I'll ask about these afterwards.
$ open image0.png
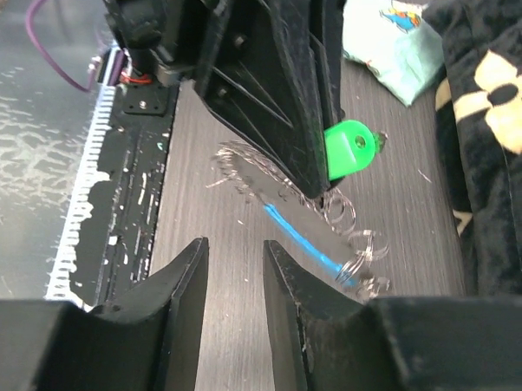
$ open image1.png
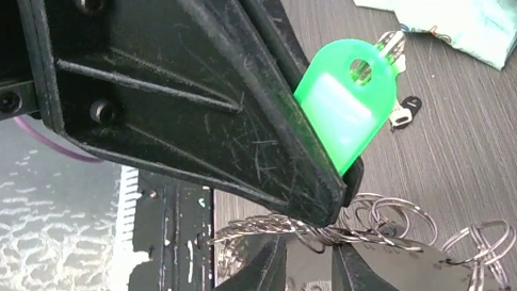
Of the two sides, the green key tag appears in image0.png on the right.
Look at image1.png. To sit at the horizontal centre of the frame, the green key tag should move left.
